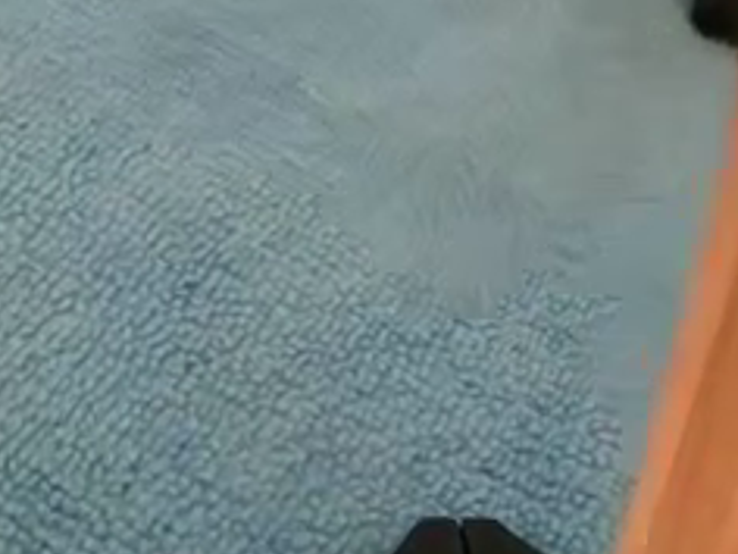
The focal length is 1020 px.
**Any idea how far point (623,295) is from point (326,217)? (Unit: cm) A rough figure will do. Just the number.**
5

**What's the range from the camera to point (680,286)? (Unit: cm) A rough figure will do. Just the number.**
15

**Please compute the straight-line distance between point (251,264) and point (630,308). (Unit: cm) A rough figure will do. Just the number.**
6

